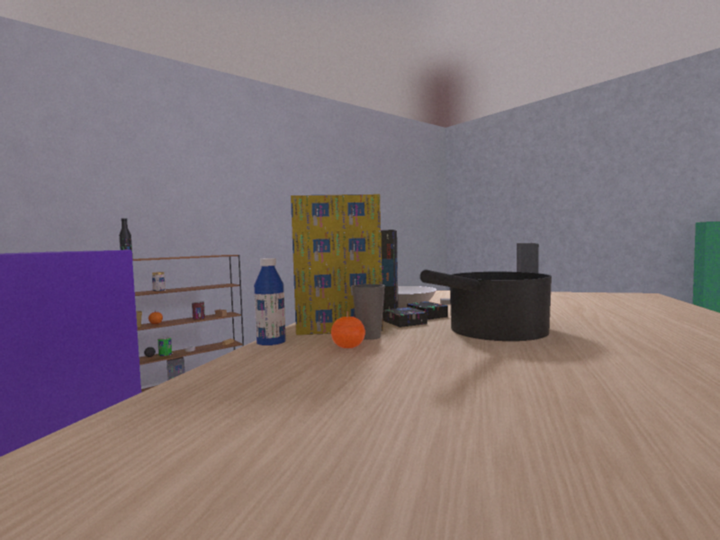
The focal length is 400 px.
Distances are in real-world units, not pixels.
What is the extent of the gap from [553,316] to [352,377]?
0.620 metres

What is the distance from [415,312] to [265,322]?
0.341 meters

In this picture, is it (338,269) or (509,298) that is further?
(338,269)

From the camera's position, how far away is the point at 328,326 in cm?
83.8

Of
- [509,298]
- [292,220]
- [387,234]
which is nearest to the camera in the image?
[509,298]

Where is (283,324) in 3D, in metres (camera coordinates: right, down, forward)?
(-0.149, 0.105, 0.771)

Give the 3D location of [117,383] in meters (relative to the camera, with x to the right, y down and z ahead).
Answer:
(-0.955, 0.448, 1.570)

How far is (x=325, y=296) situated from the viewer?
833 millimetres

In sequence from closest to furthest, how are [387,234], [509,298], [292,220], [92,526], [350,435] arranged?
[92,526], [350,435], [509,298], [292,220], [387,234]

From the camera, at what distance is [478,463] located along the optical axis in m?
0.345

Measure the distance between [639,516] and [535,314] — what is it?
496mm

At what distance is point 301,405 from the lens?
47.6 centimetres

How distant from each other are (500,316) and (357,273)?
0.964 ft

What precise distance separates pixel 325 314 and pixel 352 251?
144 mm

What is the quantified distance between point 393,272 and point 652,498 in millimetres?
724

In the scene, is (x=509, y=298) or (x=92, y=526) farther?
(x=509, y=298)

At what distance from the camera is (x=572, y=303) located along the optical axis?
1.132 meters

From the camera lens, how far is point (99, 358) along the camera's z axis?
1496 mm

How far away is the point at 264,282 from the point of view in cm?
75.0

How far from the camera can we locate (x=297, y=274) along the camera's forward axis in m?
0.824

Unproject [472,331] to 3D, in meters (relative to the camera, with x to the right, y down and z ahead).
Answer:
(0.219, 0.119, 0.772)

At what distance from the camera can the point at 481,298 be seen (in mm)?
754
